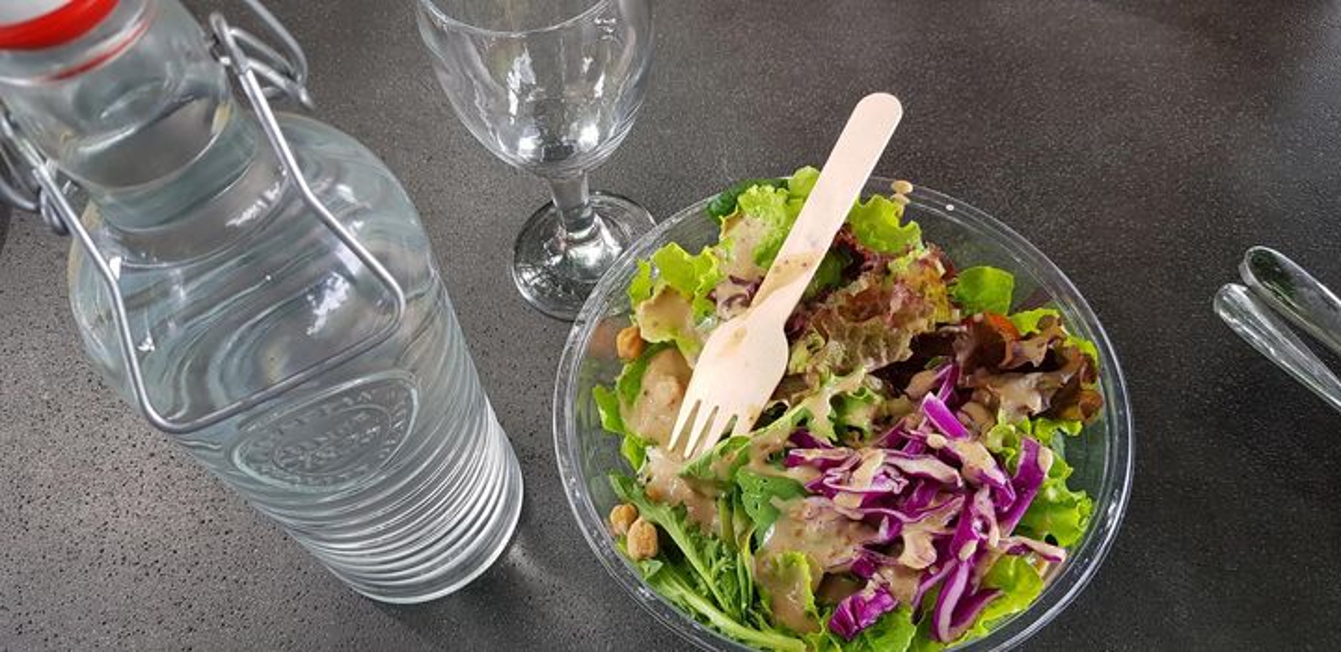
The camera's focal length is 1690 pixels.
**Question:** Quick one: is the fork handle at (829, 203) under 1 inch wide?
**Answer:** yep

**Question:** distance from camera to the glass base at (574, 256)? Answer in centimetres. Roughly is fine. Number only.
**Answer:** 72

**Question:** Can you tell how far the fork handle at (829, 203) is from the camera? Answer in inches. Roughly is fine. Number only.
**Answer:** 25

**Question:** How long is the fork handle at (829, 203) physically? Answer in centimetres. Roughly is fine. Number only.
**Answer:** 9

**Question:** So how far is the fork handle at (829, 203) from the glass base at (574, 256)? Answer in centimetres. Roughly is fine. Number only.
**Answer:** 13

